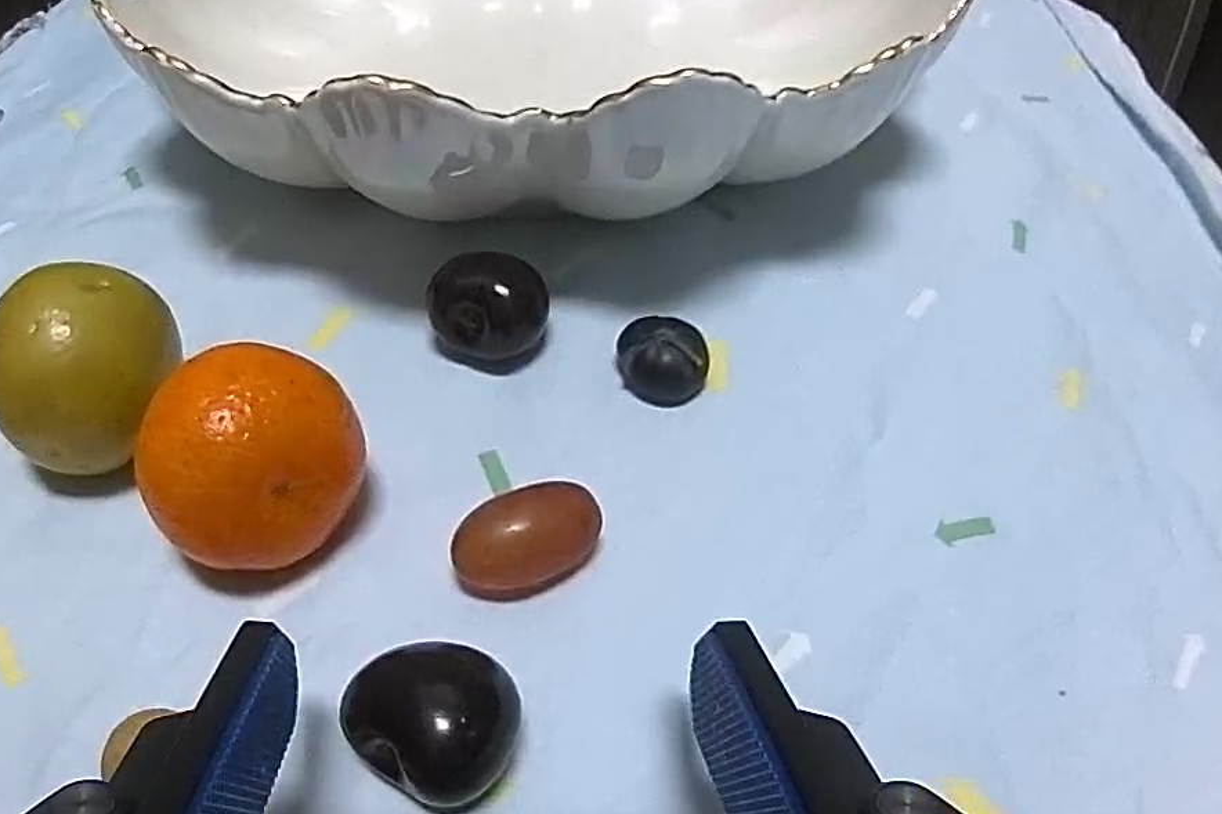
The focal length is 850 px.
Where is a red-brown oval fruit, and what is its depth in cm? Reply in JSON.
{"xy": [525, 539], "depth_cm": 15.0}
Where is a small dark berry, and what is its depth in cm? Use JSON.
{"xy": [660, 360], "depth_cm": 18.2}
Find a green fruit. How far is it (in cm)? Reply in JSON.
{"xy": [80, 366], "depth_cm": 15.6}
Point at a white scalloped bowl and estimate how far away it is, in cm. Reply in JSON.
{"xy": [537, 38], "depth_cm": 29.5}
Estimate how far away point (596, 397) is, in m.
0.19
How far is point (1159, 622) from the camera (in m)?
0.14
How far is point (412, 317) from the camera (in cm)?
20.8
